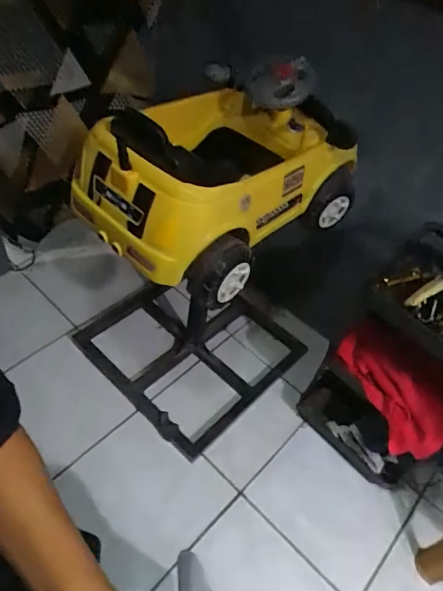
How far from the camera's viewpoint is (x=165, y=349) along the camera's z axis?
1.562 m

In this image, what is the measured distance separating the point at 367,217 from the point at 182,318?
29.63 inches

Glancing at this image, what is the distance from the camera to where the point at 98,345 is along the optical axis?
1.537m

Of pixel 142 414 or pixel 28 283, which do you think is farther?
pixel 28 283

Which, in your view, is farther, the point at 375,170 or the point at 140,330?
the point at 140,330

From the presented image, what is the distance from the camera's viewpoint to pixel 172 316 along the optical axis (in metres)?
1.639

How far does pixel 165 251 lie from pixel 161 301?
0.851 metres

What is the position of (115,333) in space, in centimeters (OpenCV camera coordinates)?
(-37.9, 13.5, 157.8)

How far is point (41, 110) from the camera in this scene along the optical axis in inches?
59.40

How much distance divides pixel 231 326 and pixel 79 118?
0.898 m

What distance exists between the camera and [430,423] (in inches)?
42.20

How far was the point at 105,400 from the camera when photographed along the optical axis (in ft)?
4.737

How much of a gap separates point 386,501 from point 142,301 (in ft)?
3.409

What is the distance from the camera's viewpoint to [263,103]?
41.72 inches

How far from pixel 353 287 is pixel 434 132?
63.6 centimetres

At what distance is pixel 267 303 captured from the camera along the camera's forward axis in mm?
1703

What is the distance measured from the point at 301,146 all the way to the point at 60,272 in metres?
1.092

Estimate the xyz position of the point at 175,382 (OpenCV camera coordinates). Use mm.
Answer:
(-152, 290, 1474)

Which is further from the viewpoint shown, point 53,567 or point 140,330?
point 140,330

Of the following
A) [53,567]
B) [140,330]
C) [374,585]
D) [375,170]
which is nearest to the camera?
[53,567]

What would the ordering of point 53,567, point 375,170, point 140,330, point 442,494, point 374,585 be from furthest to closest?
1. point 140,330
2. point 442,494
3. point 374,585
4. point 375,170
5. point 53,567

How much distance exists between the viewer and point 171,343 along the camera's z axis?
62.70 inches

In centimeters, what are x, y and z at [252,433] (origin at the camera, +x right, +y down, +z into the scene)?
(9.9, 43.8, 140.7)
